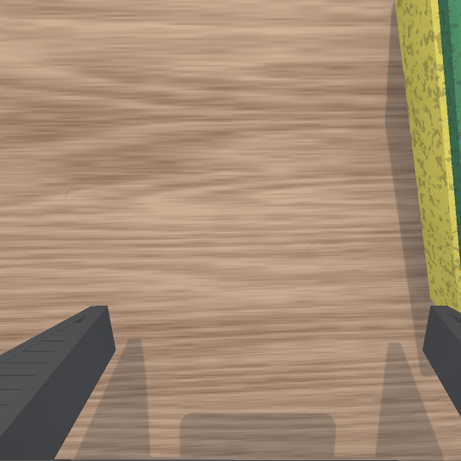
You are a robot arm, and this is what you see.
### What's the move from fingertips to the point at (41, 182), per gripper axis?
Left: 70 mm, then up: 36 mm, then forward: 24 mm.

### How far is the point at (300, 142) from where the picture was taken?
108 mm.

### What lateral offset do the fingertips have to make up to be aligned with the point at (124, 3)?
Left: 39 mm.

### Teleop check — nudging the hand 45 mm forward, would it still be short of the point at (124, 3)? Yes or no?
No.

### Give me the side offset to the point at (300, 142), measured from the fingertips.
Right: 9 mm.

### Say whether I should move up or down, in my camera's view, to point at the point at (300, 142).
Up.

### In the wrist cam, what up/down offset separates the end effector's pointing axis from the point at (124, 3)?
Up: 84 mm.

